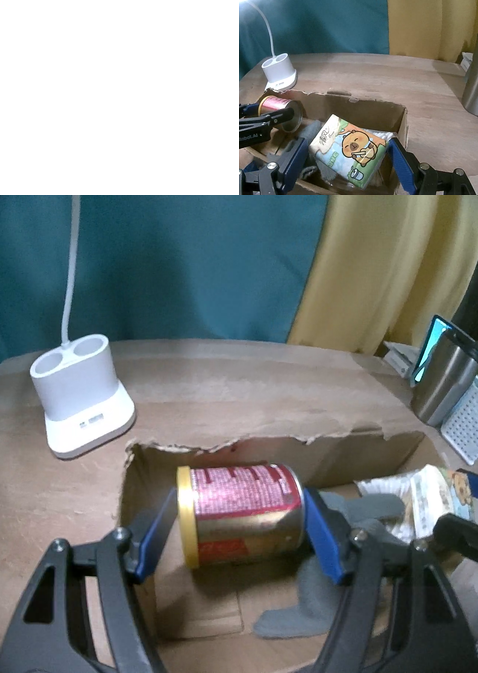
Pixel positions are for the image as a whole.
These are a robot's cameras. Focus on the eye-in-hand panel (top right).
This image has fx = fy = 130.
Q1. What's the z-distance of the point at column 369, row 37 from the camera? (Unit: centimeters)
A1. 38.3 cm or so.

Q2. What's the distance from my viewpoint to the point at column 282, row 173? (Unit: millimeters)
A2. The point at column 282, row 173 sits about 61 mm away.

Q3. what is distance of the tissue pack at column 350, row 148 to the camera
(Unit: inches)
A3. Around 4.2 in.

